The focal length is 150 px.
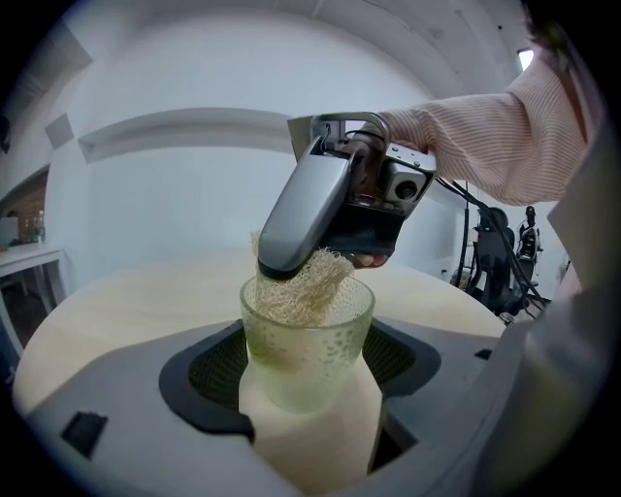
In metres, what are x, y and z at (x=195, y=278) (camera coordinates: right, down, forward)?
(-0.285, 0.079, 0.307)

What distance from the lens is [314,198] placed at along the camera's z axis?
0.262 ft

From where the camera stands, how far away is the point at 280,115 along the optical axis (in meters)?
0.583

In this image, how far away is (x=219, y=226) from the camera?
0.675 m

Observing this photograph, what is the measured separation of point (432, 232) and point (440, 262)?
0.489 m

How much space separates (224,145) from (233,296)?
791 mm

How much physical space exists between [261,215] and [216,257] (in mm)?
341

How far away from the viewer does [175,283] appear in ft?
0.843

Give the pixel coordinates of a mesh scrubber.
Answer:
(298, 290)

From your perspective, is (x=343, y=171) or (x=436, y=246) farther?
(x=436, y=246)

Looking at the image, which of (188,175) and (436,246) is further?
(436,246)

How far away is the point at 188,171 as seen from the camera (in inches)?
22.74

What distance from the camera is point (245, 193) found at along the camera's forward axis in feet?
2.297

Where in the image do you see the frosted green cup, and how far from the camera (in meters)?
(306, 340), 0.041 meters

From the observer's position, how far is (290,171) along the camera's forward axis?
76.6cm

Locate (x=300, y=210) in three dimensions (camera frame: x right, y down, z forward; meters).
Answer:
(-0.005, -0.020, 0.079)

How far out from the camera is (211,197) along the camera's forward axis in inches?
25.22

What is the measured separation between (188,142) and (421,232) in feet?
6.129
